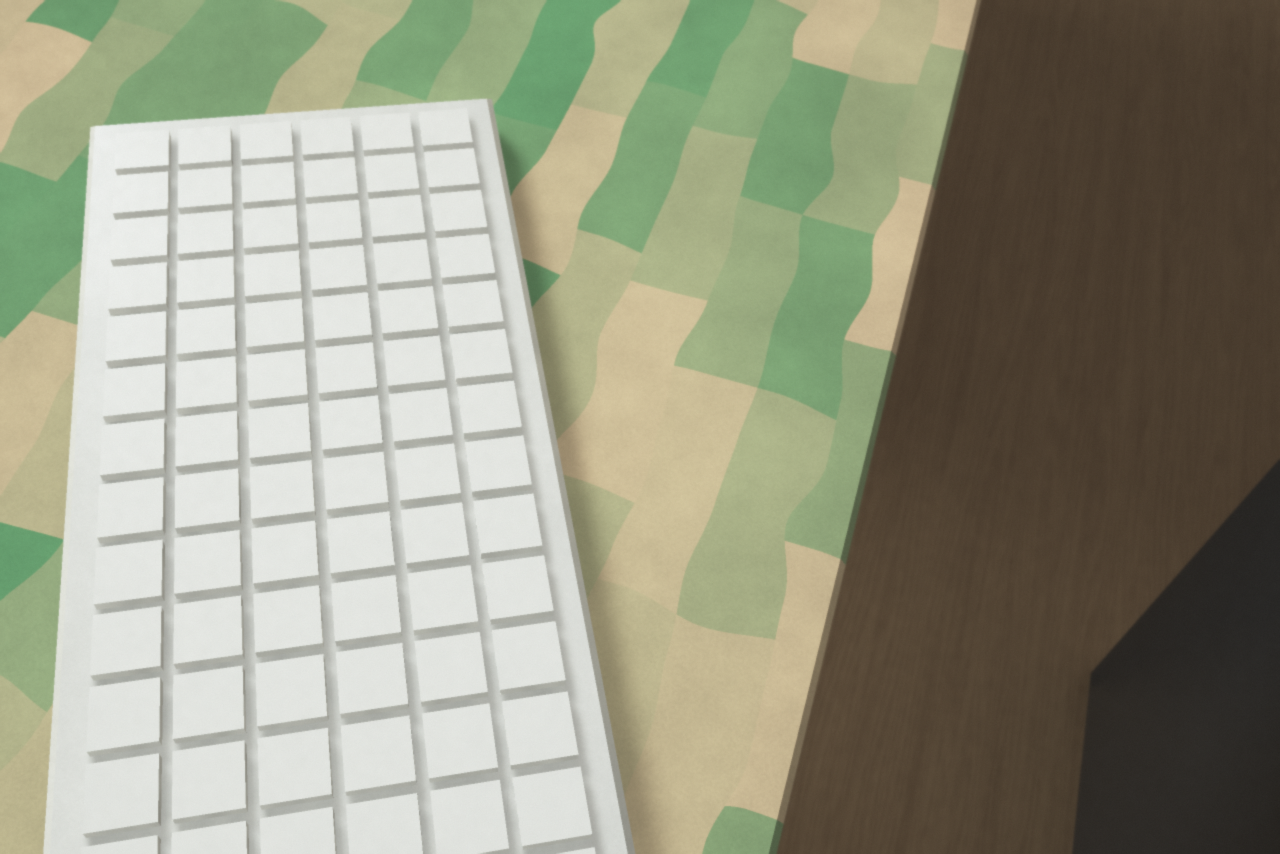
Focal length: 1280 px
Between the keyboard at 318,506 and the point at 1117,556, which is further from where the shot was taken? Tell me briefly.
It would be the point at 1117,556.

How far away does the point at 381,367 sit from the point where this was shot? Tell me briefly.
Estimated at 36.5 centimetres.

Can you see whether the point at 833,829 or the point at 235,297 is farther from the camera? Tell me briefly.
That would be the point at 833,829.

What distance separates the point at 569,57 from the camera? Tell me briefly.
Approximately 47.0 centimetres.

